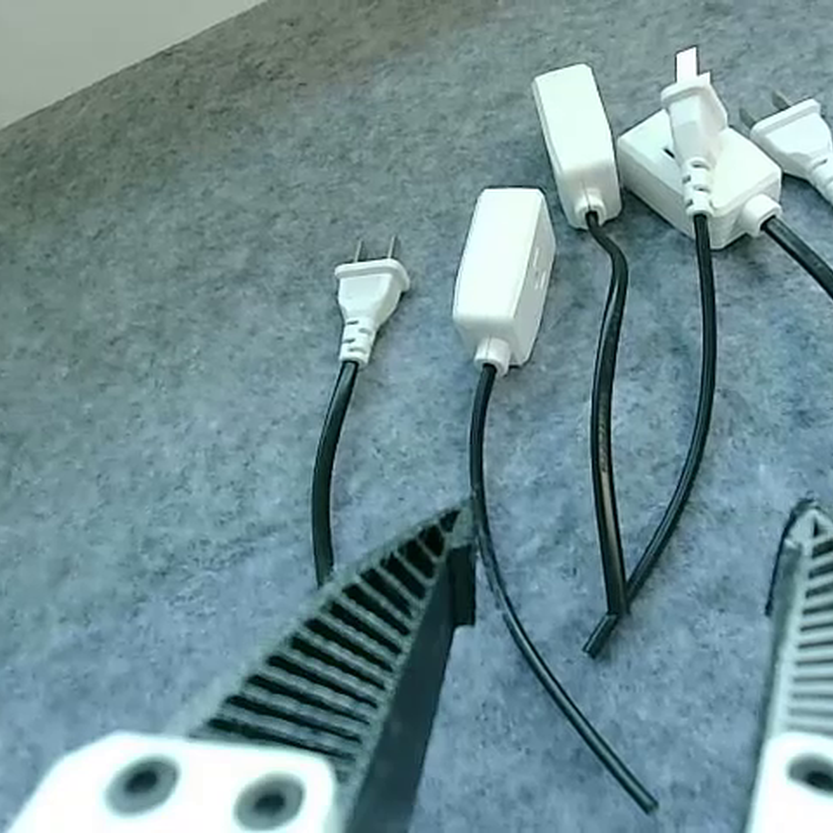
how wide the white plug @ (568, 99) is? About 2.0 centimeters across.
